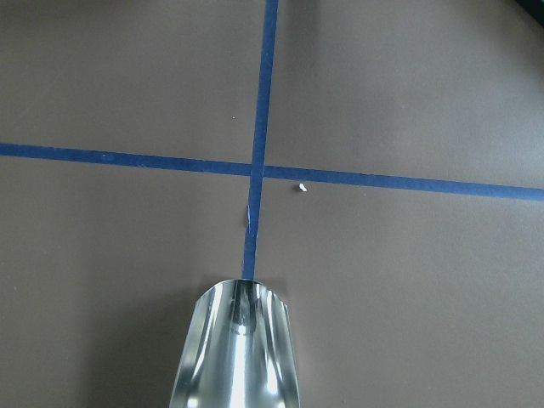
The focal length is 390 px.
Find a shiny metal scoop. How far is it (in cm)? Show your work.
Position in the image: (236, 365)
Opposite edges: (185, 343), (291, 343)
Apparent span = 291 - 185 = 106 px
Actual span ≈ 8.2 cm
Depth = focal length × actual span / apparent span = 390 × 8.2 / 106 = 30.2 cm
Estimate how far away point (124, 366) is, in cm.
31.7
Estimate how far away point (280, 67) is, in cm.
31.9
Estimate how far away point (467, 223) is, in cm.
32.8
